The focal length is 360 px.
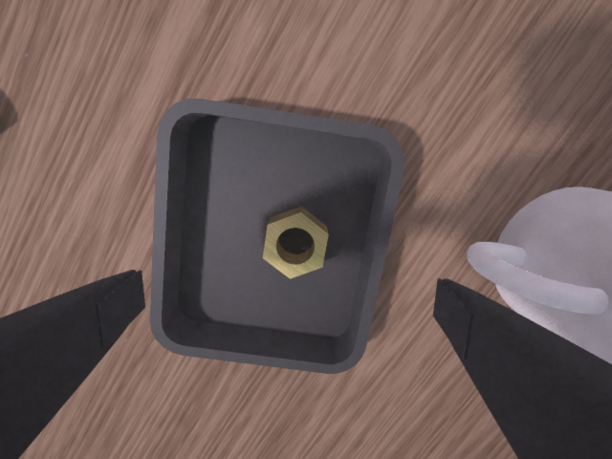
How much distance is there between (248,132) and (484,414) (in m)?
0.23

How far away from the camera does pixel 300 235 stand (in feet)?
0.67

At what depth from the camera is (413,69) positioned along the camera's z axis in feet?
0.60

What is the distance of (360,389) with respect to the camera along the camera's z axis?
233 millimetres

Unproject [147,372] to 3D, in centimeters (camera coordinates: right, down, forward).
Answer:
(-10.2, 9.2, 23.0)

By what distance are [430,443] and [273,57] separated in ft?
0.86

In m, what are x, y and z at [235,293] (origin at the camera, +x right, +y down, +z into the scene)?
(-0.042, 0.038, 0.212)

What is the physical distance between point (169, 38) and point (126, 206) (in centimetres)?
9.2

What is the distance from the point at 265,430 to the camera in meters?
0.24

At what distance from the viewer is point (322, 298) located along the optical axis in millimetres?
213

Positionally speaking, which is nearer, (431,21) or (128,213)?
(431,21)

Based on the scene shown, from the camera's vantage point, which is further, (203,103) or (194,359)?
(194,359)

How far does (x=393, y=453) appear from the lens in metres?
0.25

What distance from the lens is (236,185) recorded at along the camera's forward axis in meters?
0.20

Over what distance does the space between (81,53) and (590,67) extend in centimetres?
26.0

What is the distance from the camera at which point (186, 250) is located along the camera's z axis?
20.5cm

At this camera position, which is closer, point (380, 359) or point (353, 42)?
point (353, 42)
